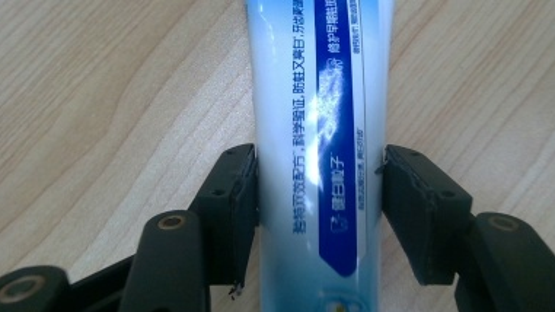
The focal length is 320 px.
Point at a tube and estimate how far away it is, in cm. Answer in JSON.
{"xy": [319, 40], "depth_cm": 9.1}
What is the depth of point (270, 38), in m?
0.10
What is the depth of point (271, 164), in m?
0.09
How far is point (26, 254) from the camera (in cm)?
11.3
